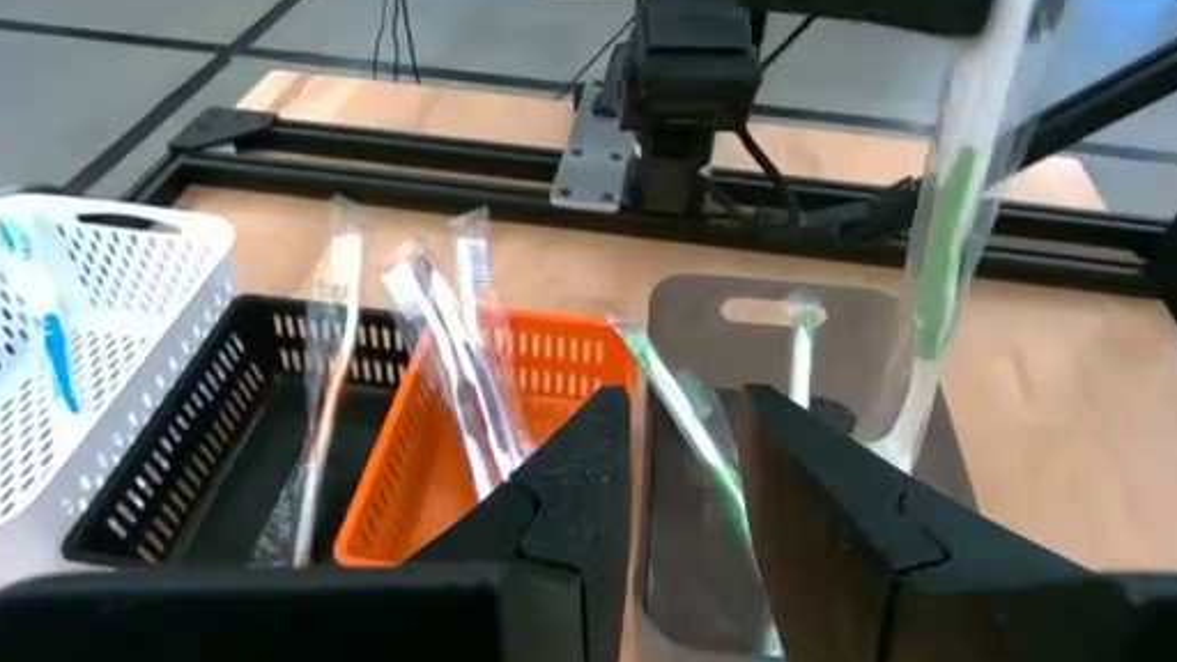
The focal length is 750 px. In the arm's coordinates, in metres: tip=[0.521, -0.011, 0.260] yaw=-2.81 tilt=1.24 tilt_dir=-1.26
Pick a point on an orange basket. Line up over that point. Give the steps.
Orange basket: at (571, 357)
Where the gripper would land: below the image
Error right in the image ≈ -0.022 m
Error up in the image ≈ 0.216 m
Image right, in the arm's axes = (cos(yaw), sin(yaw)) = (cos(-2.81), sin(-2.81)) = (-0.946, -0.326)
Image up, in the arm's axes = (-sin(yaw), cos(yaw)) = (0.326, -0.946)
Move = error right · image right + error up · image up = -0.022 · (-0.946, -0.326) + 0.216 · (0.326, -0.946) = (0.091, -0.197) m
New position = tip + move = (0.521, -0.011) + (0.091, -0.197) = (0.612, -0.208) m
Distance to move = √(0.091² + (-0.197)²) = 0.217 m
Lined up before the move (within 0.02 m)? 0.217 ≥ 0.02, so no
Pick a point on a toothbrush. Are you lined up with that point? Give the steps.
Toothbrush: at (31, 276)
Where the gripper would land: below the image
Error right in the image ≈ -0.322 m
Error up in the image ≈ 0.243 m
Image right, in the arm's axes = (cos(yaw), sin(yaw)) = (cos(-2.81), sin(-2.81)) = (-0.946, -0.326)
Image up, in the arm's axes = (-sin(yaw), cos(yaw)) = (0.326, -0.946)
Move = error right · image right + error up · image up = -0.322 · (-0.946, -0.326) + 0.243 · (0.326, -0.946) = (0.384, -0.125) m
New position = tip + move = (0.521, -0.011) + (0.384, -0.125) = (0.905, -0.136) m
Distance to move = √(0.384² + (-0.125)²) = 0.404 m
Lined up (within 0.02 m)? 0.404 ≥ 0.02, so no
